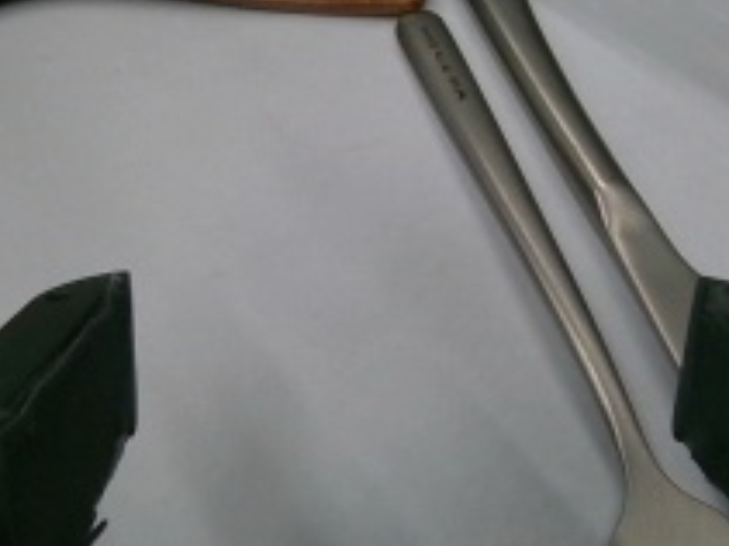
the fork at (530, 243) distance from viewpoint: 15 centimetres
the point at (150, 32) depth from viewpoint: 20 centimetres
the point at (709, 250) or the point at (60, 544) in front: the point at (60, 544)
sensor-to-point at (74, 77) distance: 19 centimetres
the point at (578, 402) depth from viewpoint: 13 centimetres
the point at (22, 215) z distance from camera: 16 centimetres
distance camera to the point at (174, 112): 18 centimetres
the point at (74, 77) / the fork at (530, 243) distance: 12 centimetres
